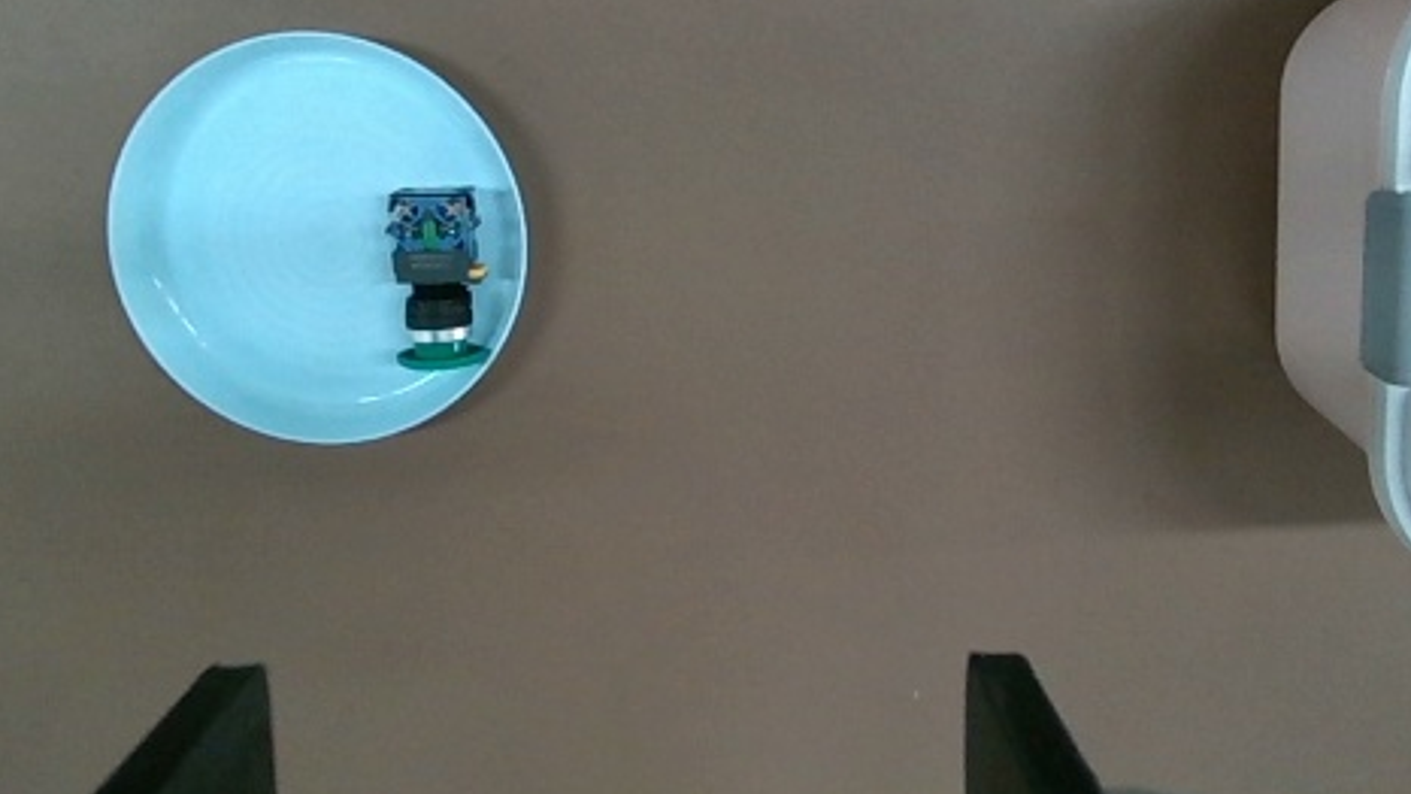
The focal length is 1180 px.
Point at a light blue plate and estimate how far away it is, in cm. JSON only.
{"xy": [261, 162], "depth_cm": 52.5}
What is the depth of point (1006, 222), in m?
0.531
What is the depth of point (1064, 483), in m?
0.554
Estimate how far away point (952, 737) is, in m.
0.579
